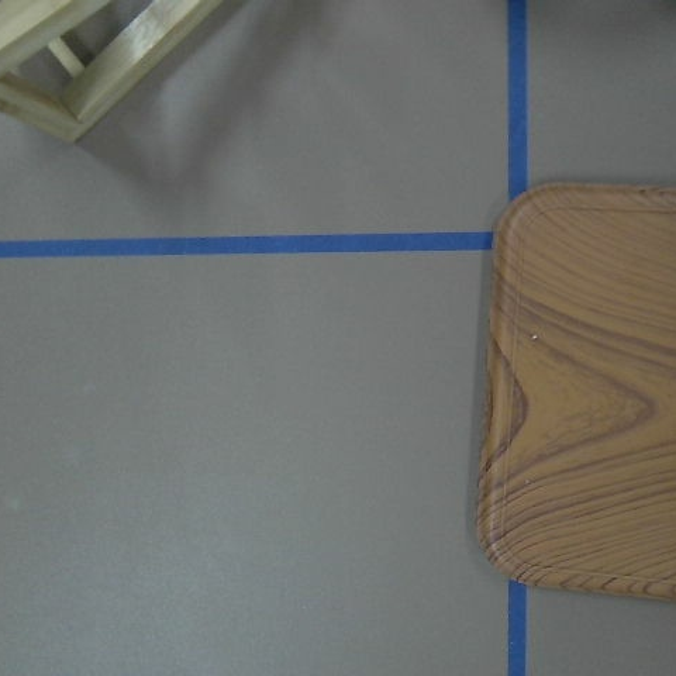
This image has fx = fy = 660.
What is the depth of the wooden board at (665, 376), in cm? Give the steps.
Real size: about 21.1 cm
Endpoints: (656, 596), (674, 191)
Apparent size = sqrt((674 - 656)^2 + (596 - 191)^2) = 405 px
Distance from the camera = focal length * real size / apparent size = 660 * 21.1 / 405 = 34.4 cm
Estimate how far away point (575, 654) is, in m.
0.36
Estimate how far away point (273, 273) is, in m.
0.37
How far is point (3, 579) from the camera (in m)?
0.40
